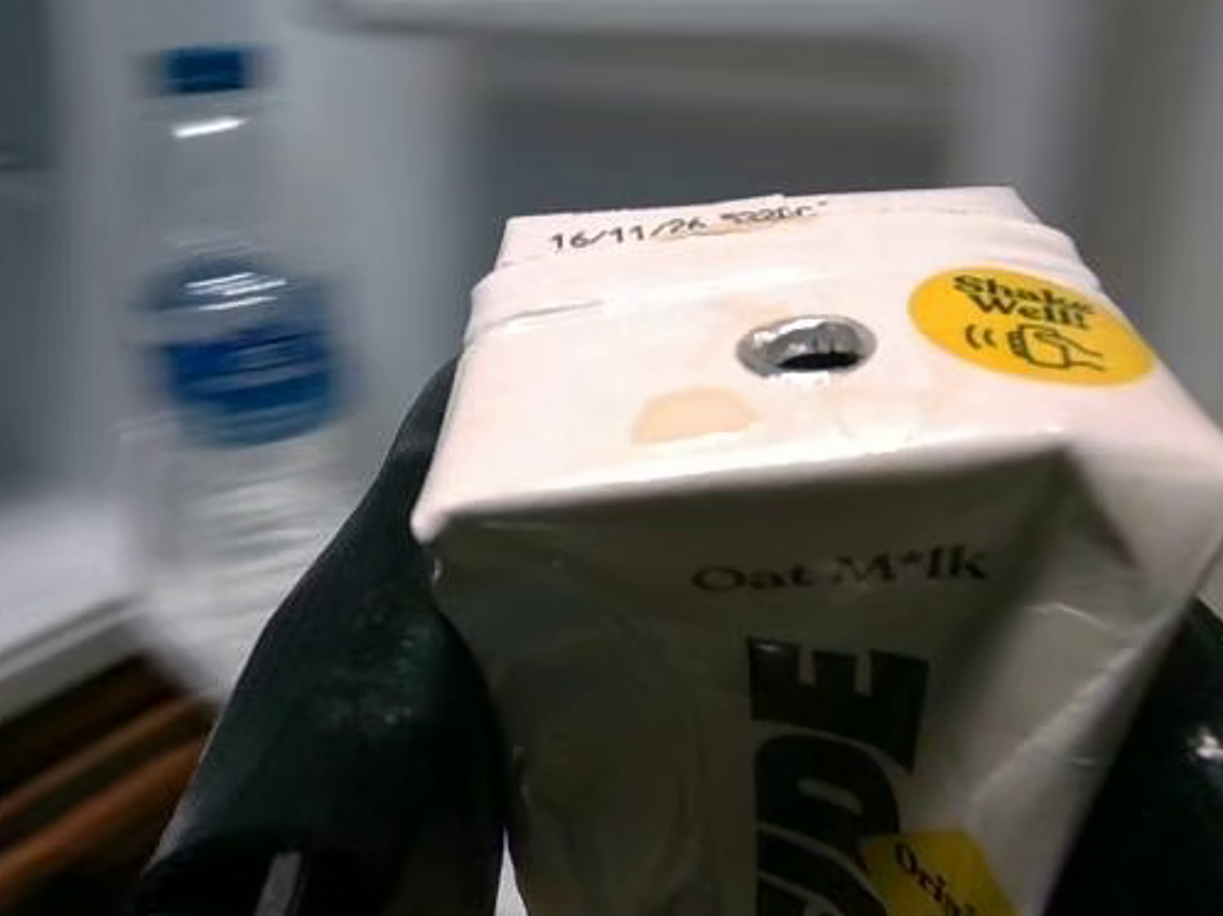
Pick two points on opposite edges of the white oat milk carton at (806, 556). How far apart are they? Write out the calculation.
Actual size ≈ 4.4 cm
Edges: (433, 556), (1216, 556)
Size in pixels = 1216 - 433 = 783 px
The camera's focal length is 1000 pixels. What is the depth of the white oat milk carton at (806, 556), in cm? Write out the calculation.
Distance = focal length × actual size / size in pixels = 1000 × 4.4 / 783 = 5.6 cm
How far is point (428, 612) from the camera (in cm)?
6.1
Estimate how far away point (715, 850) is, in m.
0.068
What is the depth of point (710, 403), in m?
0.059
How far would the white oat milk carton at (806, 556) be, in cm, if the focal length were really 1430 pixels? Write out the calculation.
Distance = focal length × actual size / size in pixels = 1430 × 4.4 / 783 = 8.0 cm
